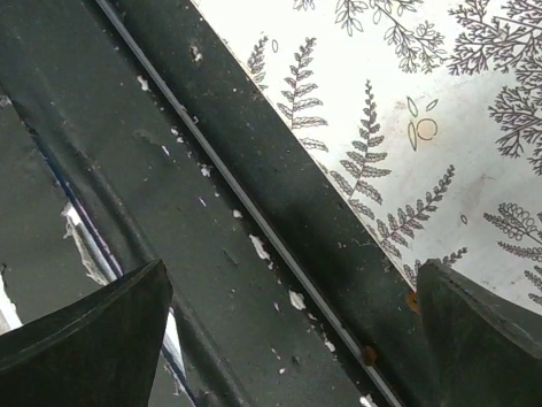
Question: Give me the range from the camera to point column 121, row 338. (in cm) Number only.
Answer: 11.1

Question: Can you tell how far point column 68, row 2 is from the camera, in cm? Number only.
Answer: 23.7

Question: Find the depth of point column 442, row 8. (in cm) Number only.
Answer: 17.0

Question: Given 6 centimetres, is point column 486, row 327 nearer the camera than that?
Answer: No.

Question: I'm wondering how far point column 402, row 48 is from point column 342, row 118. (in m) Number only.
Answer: 0.032

